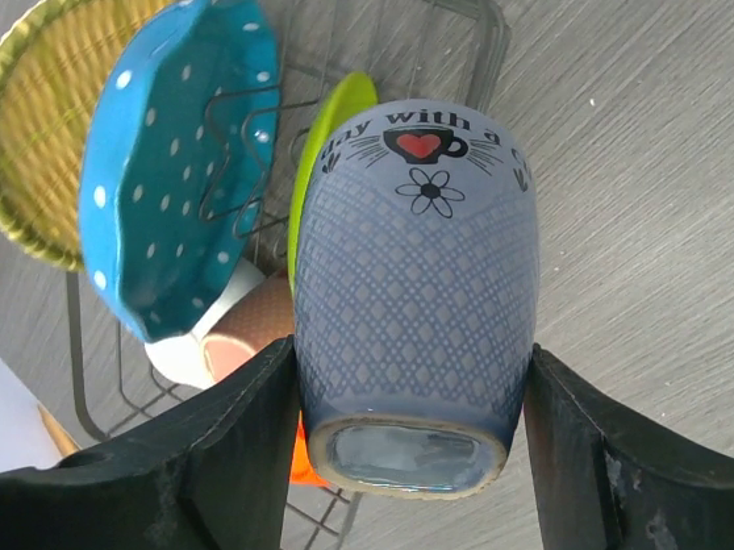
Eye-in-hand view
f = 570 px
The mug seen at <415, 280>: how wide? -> About 57 millimeters
